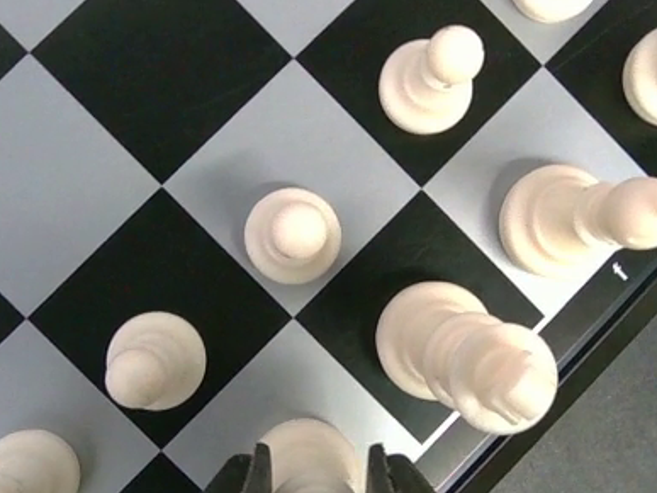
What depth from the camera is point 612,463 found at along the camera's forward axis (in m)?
0.14

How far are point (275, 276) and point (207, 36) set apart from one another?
1.67 inches

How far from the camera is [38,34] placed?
11.1cm

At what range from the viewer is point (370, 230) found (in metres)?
0.12

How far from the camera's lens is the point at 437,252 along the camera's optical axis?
0.380 ft

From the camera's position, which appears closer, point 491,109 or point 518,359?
point 518,359

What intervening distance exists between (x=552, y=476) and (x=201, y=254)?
0.272 ft

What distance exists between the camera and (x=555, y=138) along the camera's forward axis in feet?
0.39

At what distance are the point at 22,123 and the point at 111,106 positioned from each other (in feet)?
0.05

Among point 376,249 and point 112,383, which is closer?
point 112,383

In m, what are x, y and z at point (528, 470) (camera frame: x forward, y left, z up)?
(0.133, -0.040, -0.045)

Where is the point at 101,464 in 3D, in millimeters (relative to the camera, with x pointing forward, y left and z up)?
(110, 38, -36)

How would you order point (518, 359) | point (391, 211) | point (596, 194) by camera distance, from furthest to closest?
point (391, 211) → point (596, 194) → point (518, 359)

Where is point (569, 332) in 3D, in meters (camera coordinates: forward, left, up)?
(0.118, -0.043, -0.015)

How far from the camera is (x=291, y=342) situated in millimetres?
113

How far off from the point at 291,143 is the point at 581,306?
59 millimetres

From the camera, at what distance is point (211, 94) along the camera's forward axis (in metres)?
0.11

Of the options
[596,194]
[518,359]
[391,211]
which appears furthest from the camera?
[391,211]

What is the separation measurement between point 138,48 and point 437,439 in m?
0.08

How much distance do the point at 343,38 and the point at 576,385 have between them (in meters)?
0.07

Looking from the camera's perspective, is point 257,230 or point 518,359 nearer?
point 518,359

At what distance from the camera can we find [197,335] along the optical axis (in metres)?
0.11

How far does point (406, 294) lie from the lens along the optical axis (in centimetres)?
11.1
